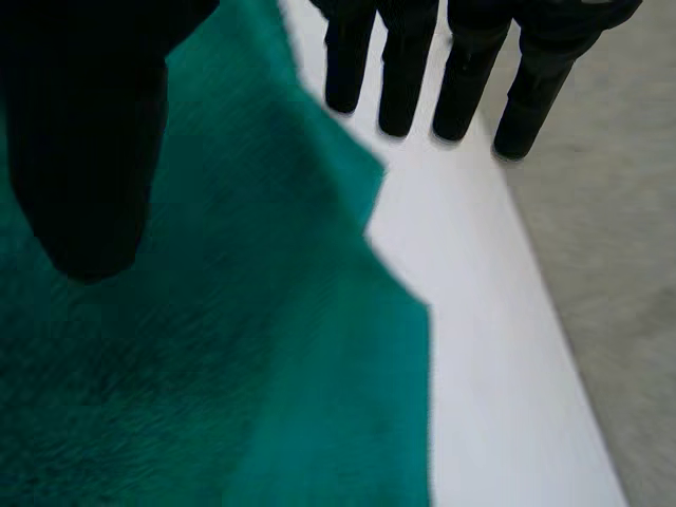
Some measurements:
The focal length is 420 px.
Is it the case that pixel (486, 235) lies farther from the camera than pixel (472, 317)?
Answer:
Yes
Pixel (615, 341) is how far from the camera in cm? Leave out the unit.
Answer:
45.6
For this image, determine the depth of pixel (650, 296). (in cm) Leave out the unit.
Answer:
44.6
Please estimate how far pixel (526, 419) lies from pixel (650, 296). (in cm) Leave out the unit.
Answer:
22.3
